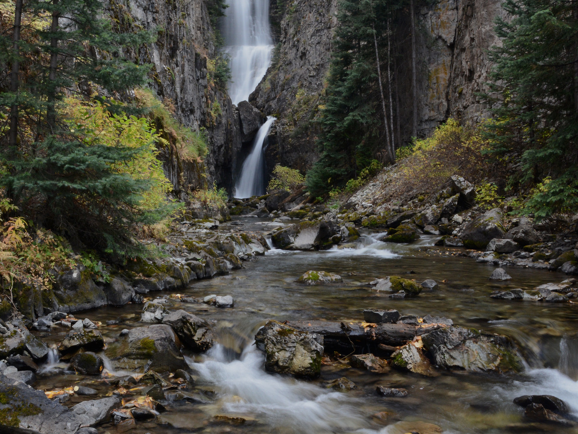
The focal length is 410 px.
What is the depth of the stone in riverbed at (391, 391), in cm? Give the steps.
Opposite edges: (375, 390), (408, 393)
Actual size ≈ 36.9 cm
Size in the image = √((408 − 375)² + (393 − 390)²) = 33 px
Depth = focal length × actual size / size in the image = 410 × 36.9 / 33 = 458.5 cm
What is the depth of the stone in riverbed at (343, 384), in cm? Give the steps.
Opposite edges: (326, 385), (356, 385)
Actual size ≈ 35.6 cm
Size in the image = 356 − 326 = 30 px
Depth = focal length × actual size / size in the image = 410 × 35.6 / 30 = 486.5 cm
